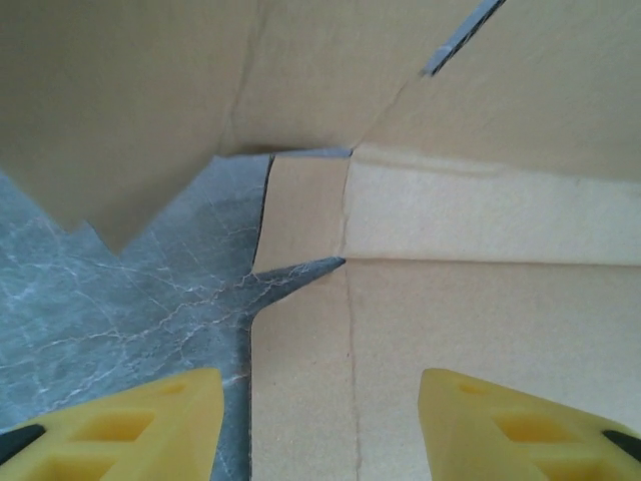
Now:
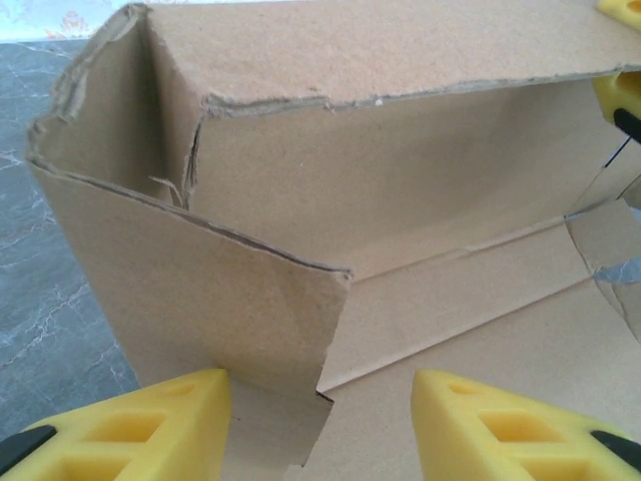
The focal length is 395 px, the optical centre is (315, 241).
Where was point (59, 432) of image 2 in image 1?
on the gripper
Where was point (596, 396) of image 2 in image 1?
out of view
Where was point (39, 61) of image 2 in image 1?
out of view
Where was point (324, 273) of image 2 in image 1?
moved
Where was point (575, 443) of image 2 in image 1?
on the gripper
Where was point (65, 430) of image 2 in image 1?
on the gripper
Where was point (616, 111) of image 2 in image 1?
moved
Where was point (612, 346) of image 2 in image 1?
out of view
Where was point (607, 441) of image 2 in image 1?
on the gripper
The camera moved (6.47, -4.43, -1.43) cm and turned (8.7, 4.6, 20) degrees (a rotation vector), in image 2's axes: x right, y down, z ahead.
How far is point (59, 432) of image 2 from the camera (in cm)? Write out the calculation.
Same point in image 1: it moves with the camera, so can't triangulate
Estimated depth ~ 6.3 cm
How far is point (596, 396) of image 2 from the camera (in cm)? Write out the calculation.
Same point in image 1: out of view, so can't triangulate
Estimated depth ~ 23.8 cm
